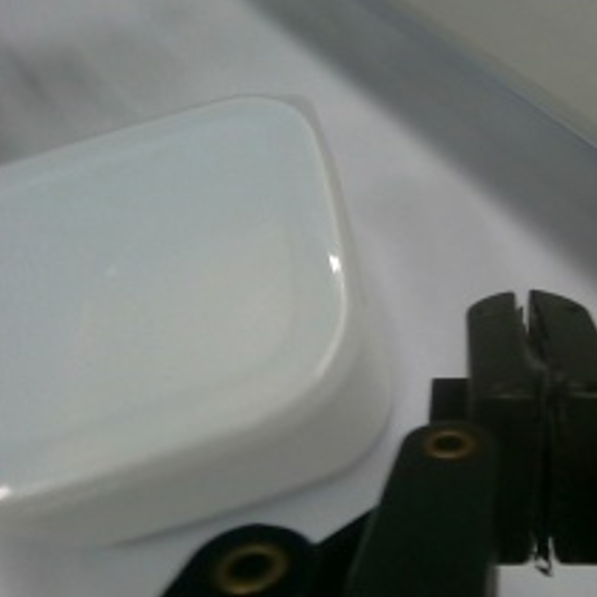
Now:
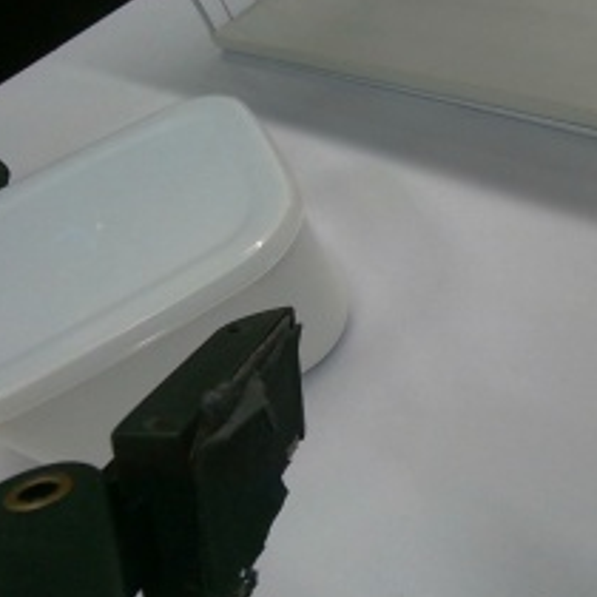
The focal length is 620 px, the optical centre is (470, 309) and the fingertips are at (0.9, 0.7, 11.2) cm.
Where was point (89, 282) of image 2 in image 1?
[83, 363]
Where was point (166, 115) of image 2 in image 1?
[211, 111]
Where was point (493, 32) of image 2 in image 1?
out of view
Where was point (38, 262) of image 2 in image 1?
[28, 307]
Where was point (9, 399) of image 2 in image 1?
out of view
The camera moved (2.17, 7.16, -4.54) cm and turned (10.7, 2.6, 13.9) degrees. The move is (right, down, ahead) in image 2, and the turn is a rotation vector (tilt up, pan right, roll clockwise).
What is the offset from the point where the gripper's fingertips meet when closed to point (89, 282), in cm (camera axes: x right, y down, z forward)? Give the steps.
Same point in image 1: (83, 363)
Lens distortion: small
Without the rotation = (83, 363) rotated by (-10.7, -2.6, -13.9) degrees = (63, 590)
Disparity in y = 590 - 282 = 308 px
Pixels from centre = 590 - 309 = 281 px
Depth = (focal length × move down - pixels from centre × move ahead) / disparity = (620 × 7.16 - 281 × (-4.54)) / 308 = (4439.2 - (-1275.74)) / 308 = 5714.94 / 308 = 18.6 cm
Right of the camera = (x - centre x) × depth / focal length = (89 - 470) × 18.6 / 620 = -11.4 cm
Down from the camera = (y - centre y) × depth / focal length = (282 - 309) × 18.6 / 620 = -0.8 cm
From the fingertips = (right, down, depth) - fingertips = (-11.4, -0.8, 18.6) - (0.9, 0.7, 11.2) = (-12.3, -1.5, 7.4) cm
Would closing now pinch that exact spot? no
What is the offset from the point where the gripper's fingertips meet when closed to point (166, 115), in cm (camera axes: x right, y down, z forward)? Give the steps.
Same point in image 1: (211, 111)
Lens distortion: small
Without the rotation = (211, 111) rotated by (-10.7, -2.6, -13.9) degrees = (160, 298)
Disparity in y = 298 - 115 = 183 px
Pixels from centre = 298 - 309 = -11 px
Depth = (focal length × move down - pixels from centre × move ahead) / disparity = (620 × 7.16 - (-11) × (-4.54)) / 183 = (4439.2 - 49.94) / 183 = 4389.26 / 183 = 24.0 cm
Right of the camera ≈ -11.9 cm
Down from the camera ≈ -7.6 cm
From the fingertips = (right, down, depth) - fingertips = (-11.9, -7.6, 24.0) - (0.9, 0.7, 11.2) = (-12.8, -8.3, 12.8) cm
Would closing now pinch that exact spot? no
